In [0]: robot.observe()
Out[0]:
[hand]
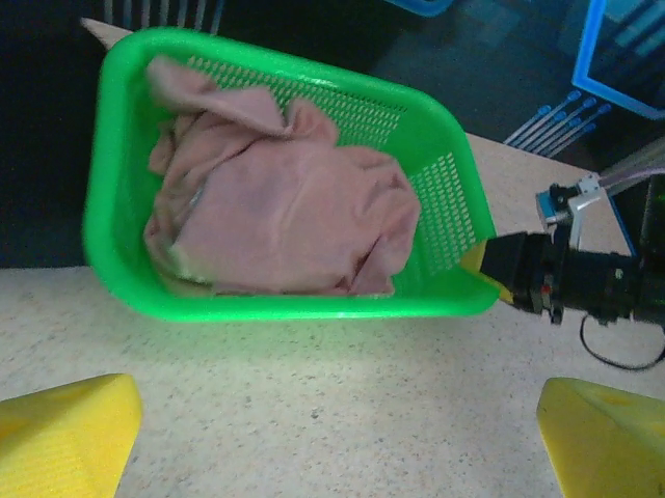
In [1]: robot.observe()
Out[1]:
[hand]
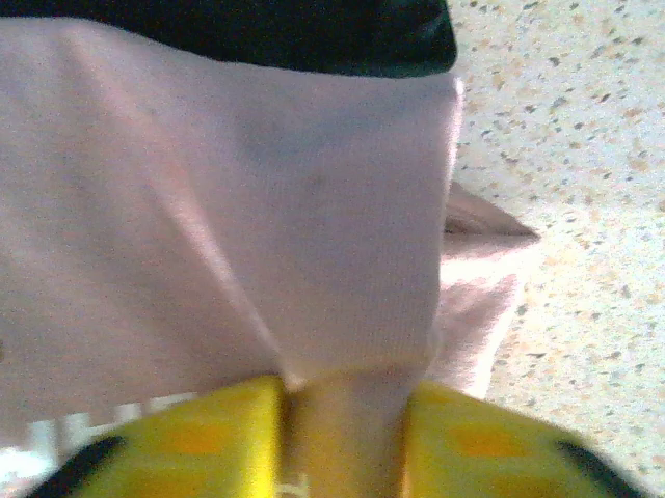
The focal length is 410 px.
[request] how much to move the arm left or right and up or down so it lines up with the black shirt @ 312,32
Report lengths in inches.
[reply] About 0.4 inches left and 3.0 inches up.
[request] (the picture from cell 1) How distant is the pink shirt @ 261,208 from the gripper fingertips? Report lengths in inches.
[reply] roughly 2.0 inches
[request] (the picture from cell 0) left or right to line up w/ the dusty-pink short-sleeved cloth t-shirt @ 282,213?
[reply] left
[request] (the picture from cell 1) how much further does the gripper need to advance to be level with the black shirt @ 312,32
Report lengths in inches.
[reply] 3.8 inches or so.
